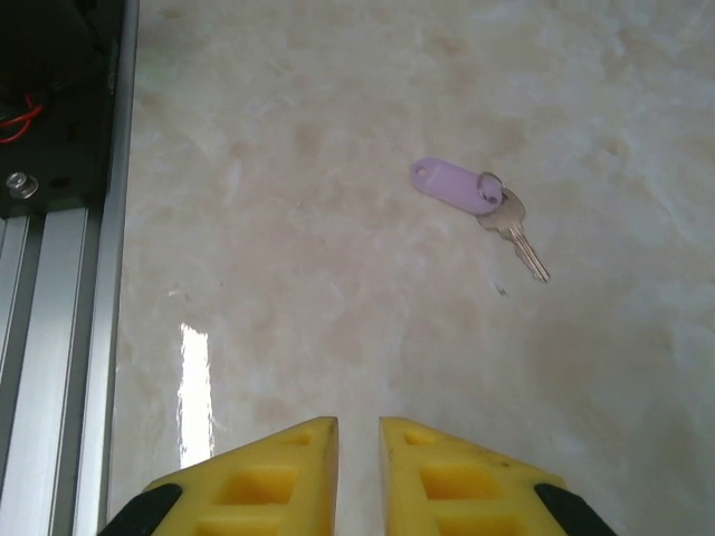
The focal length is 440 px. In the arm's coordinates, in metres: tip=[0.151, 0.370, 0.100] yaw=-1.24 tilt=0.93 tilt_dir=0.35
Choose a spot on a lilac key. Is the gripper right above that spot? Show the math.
Lilac key: at (440, 179)
Spot straight below the gripper: (365, 465)
Gap right in the image ≈ 0.041 m
Gap up in the image ≈ 0.135 m
Image right, in the arm's axes = (cos(yaw), sin(yaw)) = (cos(-1.24), sin(-1.24)) = (0.325, -0.946)
Image up, in the arm's axes = (-sin(yaw), cos(yaw)) = (0.946, 0.325)
Move = gap right · image right + gap up · image up = 0.041 · (0.325, -0.946) + 0.135 · (0.946, 0.325) = (0.141, 0.005) m
Target = tip + move = (0.151, 0.370) + (0.141, 0.005) = (0.292, 0.375) m
Distance to move = √(0.141² + 0.005²) = 0.141 m
Lined up (within 0.02 m)? 0.141 ≥ 0.02, so no
